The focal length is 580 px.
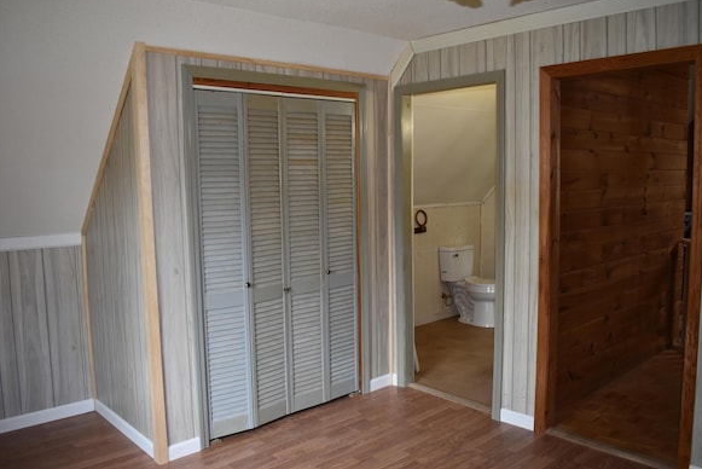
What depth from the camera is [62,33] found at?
2512 mm

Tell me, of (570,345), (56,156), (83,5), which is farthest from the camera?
(570,345)

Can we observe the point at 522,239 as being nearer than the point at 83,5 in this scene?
No

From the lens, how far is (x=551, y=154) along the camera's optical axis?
10.6ft

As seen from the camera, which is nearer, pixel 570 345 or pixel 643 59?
pixel 643 59

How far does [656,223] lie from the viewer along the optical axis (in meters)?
4.54

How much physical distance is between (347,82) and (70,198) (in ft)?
5.95

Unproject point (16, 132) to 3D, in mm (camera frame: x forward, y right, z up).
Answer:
(2822, -1631, 497)

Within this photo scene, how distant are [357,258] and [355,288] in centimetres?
20

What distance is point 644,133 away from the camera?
4279mm

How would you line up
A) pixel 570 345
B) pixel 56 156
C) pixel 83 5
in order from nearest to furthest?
pixel 83 5, pixel 56 156, pixel 570 345

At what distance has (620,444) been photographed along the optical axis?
3.18 meters

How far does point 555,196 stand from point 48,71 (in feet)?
8.75

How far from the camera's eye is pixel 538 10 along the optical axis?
3129 mm

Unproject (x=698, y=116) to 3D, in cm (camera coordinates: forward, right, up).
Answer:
(264, 158, 54)

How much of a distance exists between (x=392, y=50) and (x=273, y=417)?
247 cm

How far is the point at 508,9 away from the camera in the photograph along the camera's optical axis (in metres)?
3.09

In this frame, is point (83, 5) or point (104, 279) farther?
point (104, 279)

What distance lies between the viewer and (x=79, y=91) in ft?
9.18

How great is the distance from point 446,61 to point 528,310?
163 centimetres

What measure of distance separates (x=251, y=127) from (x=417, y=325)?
9.95ft

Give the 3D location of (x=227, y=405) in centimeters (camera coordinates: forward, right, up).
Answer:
(328, -70, -97)

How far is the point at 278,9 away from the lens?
10.1ft
